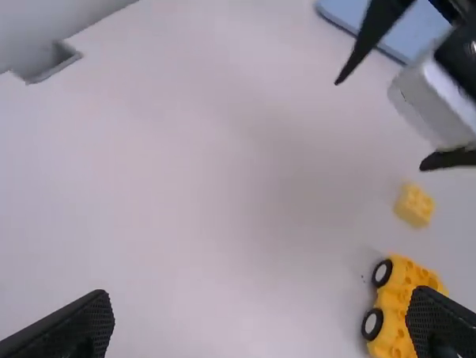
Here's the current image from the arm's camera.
[request] how do i move the hand so it points straight at the black-and-white wheels at pixel (x=372, y=322), left/right and up/down
Answer in inches.
[reply] right by 3.7 inches; down by 5.5 inches
[request] How much distance separates the camera from the black-and-white wheels at pixel (x=372, y=322)? Answer in inches.
[reply] 10.2 inches
